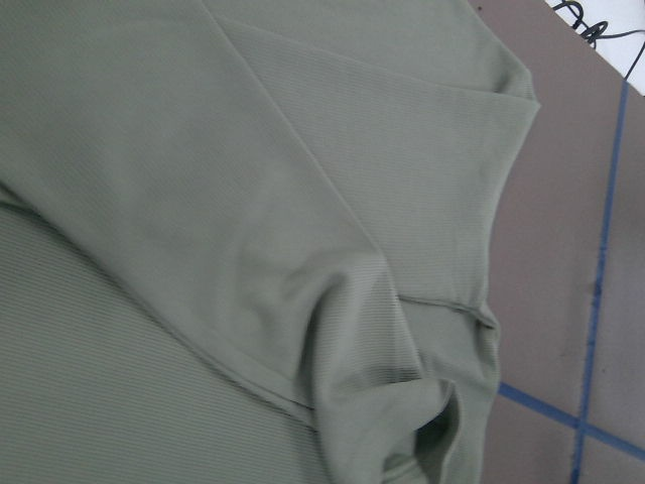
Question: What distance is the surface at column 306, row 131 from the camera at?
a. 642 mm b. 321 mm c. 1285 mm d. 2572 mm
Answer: b

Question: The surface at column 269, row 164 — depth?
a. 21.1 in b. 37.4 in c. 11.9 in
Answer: c

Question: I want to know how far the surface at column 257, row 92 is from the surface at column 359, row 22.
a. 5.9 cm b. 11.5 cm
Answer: b

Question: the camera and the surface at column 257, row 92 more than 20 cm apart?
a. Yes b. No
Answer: a

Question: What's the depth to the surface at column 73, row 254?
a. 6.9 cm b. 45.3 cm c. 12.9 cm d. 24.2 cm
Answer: d

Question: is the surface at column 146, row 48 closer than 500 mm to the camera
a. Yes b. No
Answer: a

